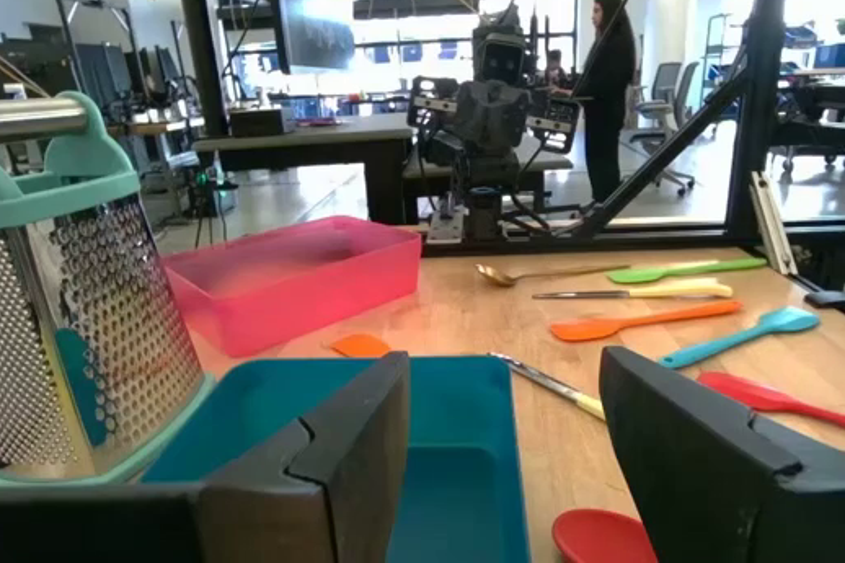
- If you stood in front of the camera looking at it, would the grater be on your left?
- no
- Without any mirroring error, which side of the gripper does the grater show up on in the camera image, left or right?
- left
